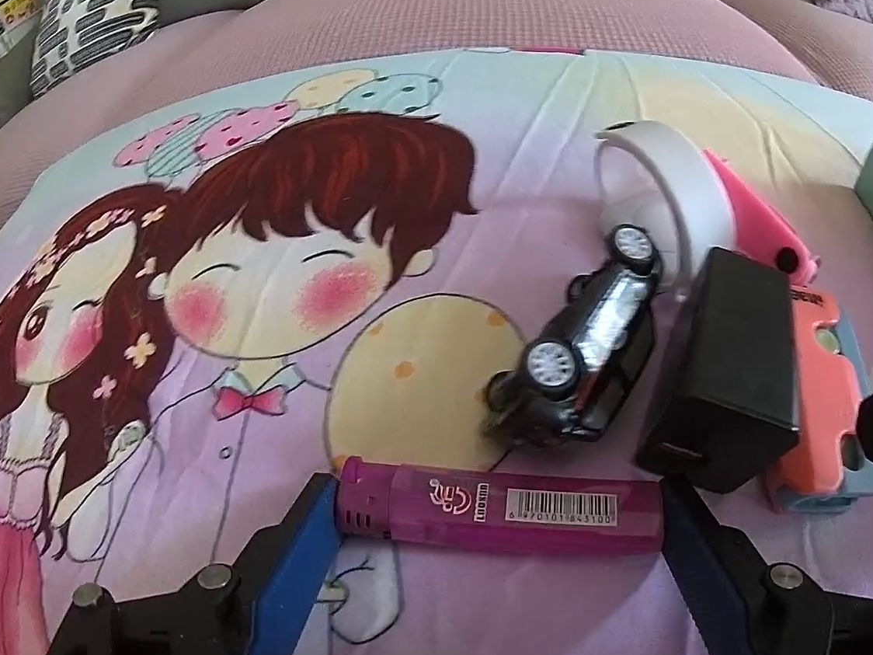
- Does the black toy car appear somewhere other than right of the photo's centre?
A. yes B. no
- B
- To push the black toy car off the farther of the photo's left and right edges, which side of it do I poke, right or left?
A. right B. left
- A
